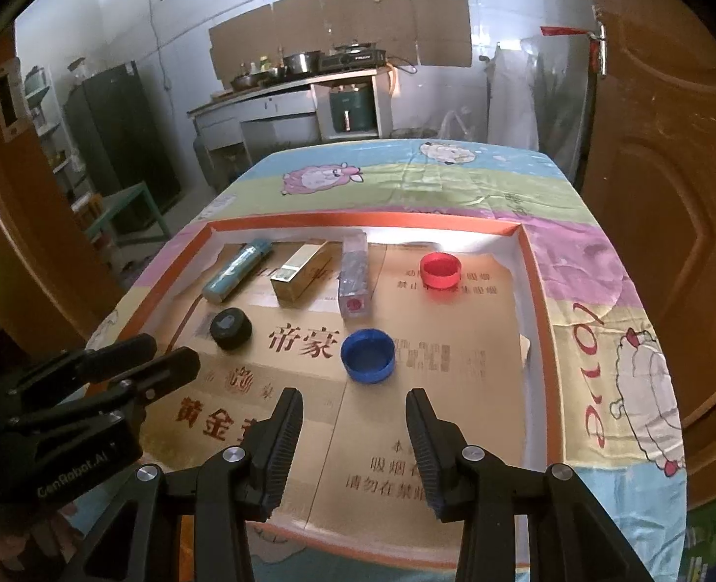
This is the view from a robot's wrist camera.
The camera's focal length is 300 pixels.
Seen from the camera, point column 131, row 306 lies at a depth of 0.26 m.
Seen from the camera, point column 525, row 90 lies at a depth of 0.90 m.
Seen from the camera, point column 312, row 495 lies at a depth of 0.13 m.
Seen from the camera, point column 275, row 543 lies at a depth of 0.11 m.
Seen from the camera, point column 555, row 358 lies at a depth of 0.13 m.
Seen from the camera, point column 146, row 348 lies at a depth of 0.16 m.
